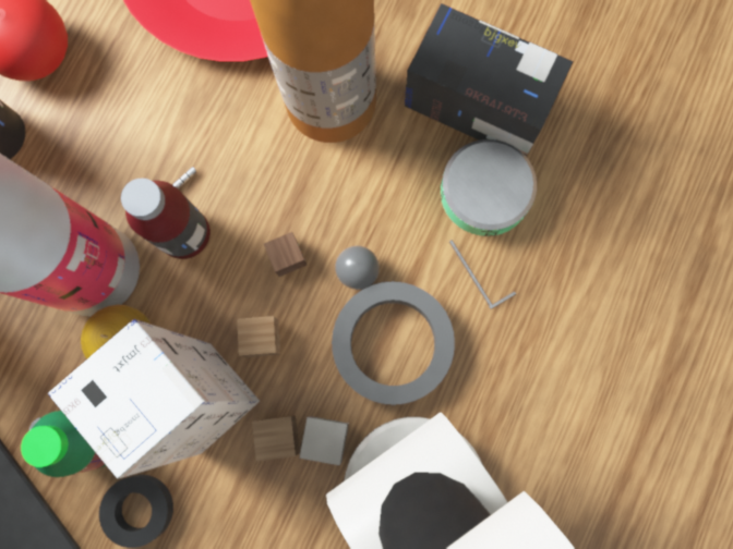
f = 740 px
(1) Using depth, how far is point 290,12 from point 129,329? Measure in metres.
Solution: 0.228 meters
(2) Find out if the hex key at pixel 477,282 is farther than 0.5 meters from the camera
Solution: yep
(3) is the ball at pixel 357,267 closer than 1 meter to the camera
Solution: yep
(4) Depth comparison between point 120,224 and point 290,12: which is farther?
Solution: point 120,224
